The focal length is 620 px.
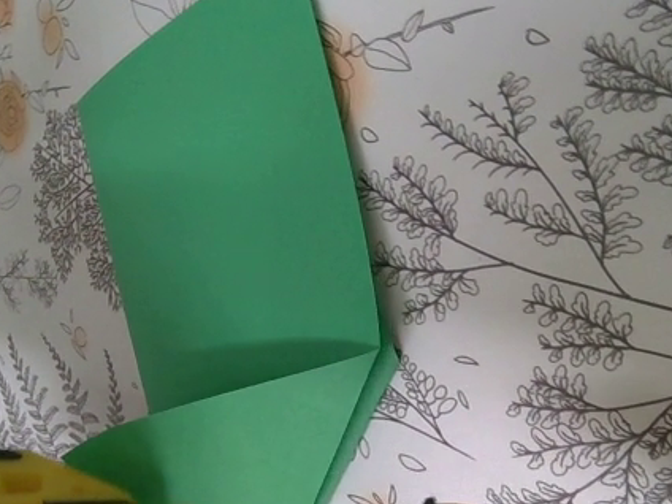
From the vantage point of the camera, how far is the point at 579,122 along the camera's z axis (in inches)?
4.26

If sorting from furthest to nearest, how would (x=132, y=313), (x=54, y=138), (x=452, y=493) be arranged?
(x=54, y=138) > (x=132, y=313) > (x=452, y=493)

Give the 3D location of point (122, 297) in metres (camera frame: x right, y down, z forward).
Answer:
(-0.068, 0.014, 0.193)

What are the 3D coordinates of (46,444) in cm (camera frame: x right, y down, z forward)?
(-11.5, 7.6, 23.4)

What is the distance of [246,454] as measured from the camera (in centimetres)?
14.1

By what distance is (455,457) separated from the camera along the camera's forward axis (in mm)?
126

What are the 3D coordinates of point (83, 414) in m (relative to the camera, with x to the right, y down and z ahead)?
(-0.091, 0.058, 0.215)

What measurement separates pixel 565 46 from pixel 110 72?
135mm

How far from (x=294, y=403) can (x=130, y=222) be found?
3.34 inches

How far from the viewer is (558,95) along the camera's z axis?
0.361ft

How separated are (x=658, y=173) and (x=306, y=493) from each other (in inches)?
3.85

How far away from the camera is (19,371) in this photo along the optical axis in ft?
0.799

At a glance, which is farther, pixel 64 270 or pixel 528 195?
pixel 64 270

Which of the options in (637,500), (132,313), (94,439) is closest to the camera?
(637,500)

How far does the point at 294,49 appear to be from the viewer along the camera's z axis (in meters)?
0.143

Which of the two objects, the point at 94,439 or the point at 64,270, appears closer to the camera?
the point at 94,439

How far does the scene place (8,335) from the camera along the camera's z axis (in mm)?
247

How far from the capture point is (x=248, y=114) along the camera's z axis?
153 mm

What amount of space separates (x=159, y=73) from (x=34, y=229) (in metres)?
0.092

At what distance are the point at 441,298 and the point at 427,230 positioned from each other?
0.046 ft

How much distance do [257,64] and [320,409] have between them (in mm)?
82

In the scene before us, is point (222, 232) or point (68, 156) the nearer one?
point (222, 232)

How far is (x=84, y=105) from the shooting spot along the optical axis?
0.649ft
